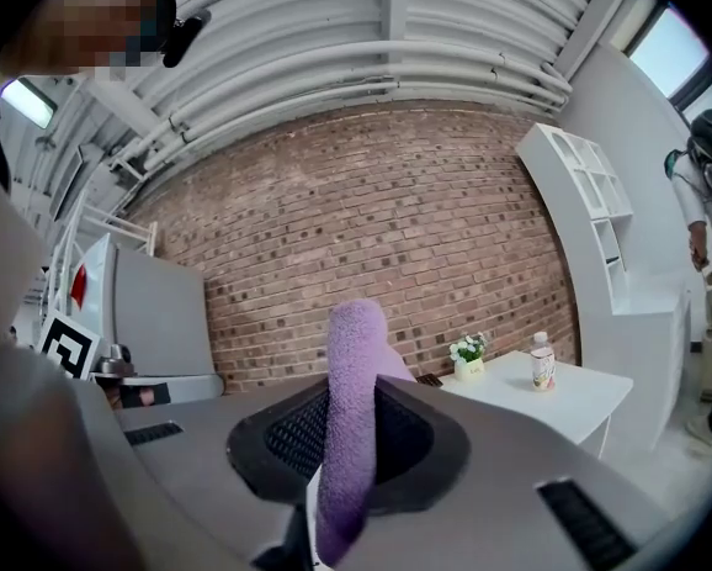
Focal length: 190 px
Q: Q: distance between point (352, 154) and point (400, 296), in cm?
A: ~86.8 cm
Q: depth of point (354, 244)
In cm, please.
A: Approximately 89.4 cm.
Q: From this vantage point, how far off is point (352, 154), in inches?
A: 38.1 in from the camera.
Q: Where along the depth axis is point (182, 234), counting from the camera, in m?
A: Close to 0.965 m.
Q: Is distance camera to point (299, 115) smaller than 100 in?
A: yes
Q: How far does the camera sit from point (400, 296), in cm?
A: About 85.3 cm from the camera.
